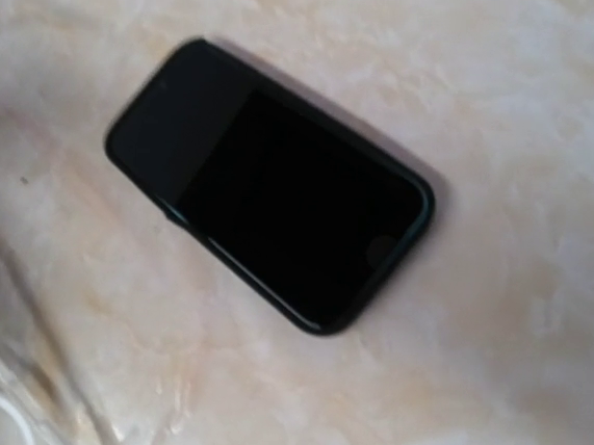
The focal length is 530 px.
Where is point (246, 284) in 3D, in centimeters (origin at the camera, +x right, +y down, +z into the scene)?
(-2.2, 2.6, 22.3)

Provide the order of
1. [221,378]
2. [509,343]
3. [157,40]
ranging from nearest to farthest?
[509,343], [221,378], [157,40]

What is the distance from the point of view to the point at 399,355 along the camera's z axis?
19.8 centimetres

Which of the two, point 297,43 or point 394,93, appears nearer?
point 394,93

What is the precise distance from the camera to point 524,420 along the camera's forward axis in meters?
0.179

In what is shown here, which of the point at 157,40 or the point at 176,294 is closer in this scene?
the point at 176,294

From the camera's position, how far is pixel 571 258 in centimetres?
19.0

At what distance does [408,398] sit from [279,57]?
165mm

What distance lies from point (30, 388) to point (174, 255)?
0.336 ft

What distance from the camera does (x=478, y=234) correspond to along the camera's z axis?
0.202m

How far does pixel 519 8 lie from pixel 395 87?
7.0 cm

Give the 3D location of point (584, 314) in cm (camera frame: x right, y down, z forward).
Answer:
(10.7, 3.4, 18.3)

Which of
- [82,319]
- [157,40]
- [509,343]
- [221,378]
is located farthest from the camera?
[157,40]

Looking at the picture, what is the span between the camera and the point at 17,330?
0.822 feet

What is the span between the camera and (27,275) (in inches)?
10.16

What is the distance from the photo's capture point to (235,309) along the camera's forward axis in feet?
0.725

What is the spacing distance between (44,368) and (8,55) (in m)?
0.206

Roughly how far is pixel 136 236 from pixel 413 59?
15.1 cm

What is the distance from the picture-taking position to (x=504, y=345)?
7.41 inches

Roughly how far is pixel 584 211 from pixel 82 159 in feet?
0.784

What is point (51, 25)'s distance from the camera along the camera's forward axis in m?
0.307

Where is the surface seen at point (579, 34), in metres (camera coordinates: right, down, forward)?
(0.125, -0.083, 0.212)

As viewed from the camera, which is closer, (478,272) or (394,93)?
(478,272)
